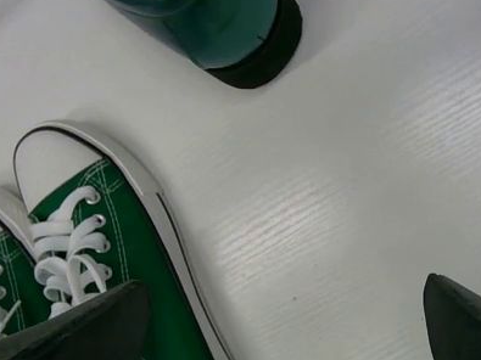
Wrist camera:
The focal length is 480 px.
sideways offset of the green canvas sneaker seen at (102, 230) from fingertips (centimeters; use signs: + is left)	12.3
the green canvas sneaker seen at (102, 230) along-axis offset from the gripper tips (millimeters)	118
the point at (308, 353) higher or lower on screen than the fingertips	lower
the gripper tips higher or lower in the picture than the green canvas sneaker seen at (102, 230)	lower
